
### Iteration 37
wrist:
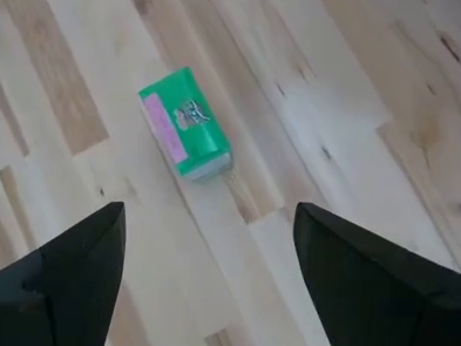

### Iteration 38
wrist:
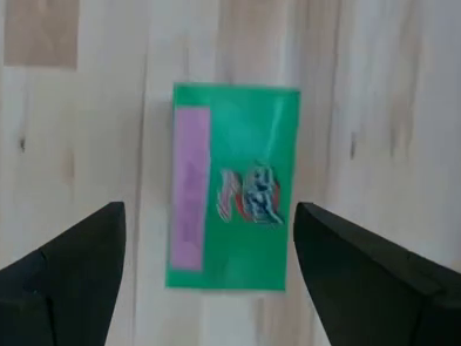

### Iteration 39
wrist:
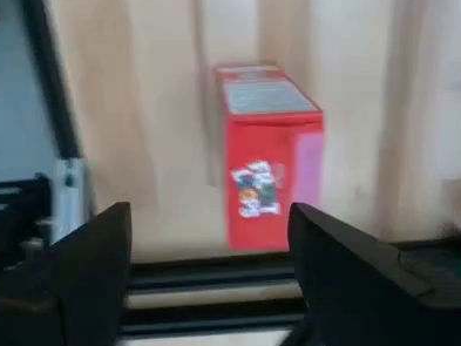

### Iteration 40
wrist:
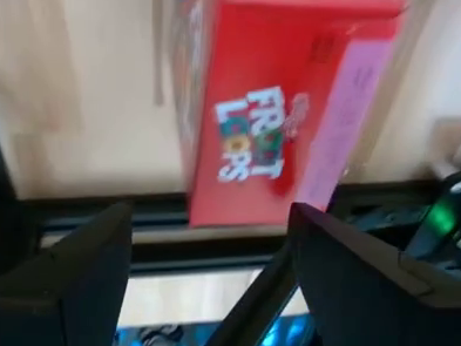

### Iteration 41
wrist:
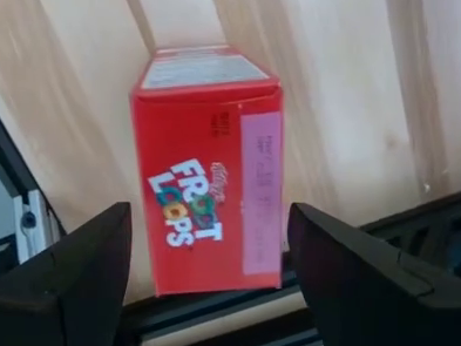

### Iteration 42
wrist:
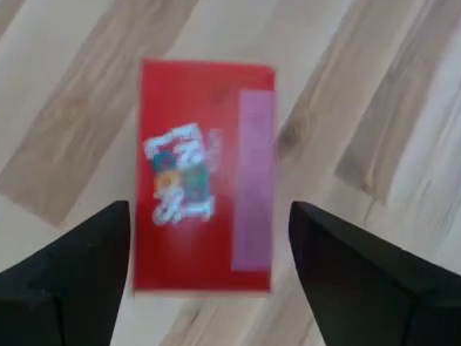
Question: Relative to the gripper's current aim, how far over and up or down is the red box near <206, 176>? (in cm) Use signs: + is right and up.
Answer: (-0.1, +0.9)

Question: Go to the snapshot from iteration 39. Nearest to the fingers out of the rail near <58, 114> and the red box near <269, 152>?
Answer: red box

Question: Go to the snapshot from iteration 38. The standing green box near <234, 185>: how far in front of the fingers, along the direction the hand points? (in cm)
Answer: 1.6

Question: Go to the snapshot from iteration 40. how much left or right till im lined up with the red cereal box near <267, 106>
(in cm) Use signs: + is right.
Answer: +1.2

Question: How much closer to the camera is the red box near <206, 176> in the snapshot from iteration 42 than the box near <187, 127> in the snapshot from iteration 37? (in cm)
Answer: 15.7

